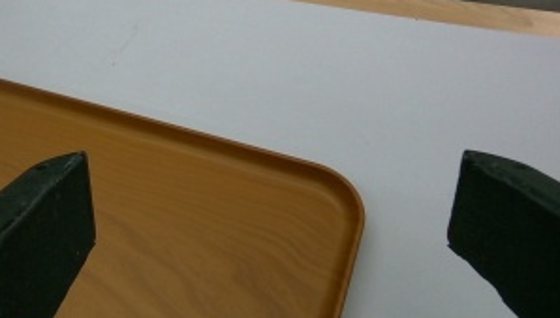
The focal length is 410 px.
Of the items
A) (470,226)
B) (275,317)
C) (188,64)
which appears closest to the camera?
(470,226)

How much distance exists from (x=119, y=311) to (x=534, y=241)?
0.572 feet

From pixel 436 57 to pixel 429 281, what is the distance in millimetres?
204

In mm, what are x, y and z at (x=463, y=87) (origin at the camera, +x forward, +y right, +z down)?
(318, 135, -54)

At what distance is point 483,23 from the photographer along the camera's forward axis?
40.7 centimetres

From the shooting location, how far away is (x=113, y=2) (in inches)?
16.32

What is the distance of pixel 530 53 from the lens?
35.1cm

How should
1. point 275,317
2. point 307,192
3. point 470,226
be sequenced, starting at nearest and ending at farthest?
point 470,226 < point 275,317 < point 307,192

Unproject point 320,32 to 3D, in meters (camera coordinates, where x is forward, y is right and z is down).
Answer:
(0.371, 0.036, -0.114)

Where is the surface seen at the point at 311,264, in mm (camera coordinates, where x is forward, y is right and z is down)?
(211, 15, 53)

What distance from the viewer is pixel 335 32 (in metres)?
0.371

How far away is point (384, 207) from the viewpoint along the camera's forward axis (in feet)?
0.786

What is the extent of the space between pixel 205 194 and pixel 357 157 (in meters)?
0.099

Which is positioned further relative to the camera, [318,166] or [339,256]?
[318,166]

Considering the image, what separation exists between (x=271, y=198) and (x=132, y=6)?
11.49 inches

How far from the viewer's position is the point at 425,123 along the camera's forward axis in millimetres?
289

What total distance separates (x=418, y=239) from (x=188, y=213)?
12.4 centimetres

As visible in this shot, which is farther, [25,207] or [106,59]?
[106,59]

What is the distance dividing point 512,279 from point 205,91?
0.257m

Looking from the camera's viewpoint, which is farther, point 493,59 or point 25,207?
point 493,59

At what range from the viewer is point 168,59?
1.120 ft

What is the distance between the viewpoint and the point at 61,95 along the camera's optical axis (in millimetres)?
288

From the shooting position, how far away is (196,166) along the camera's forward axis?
0.255 m
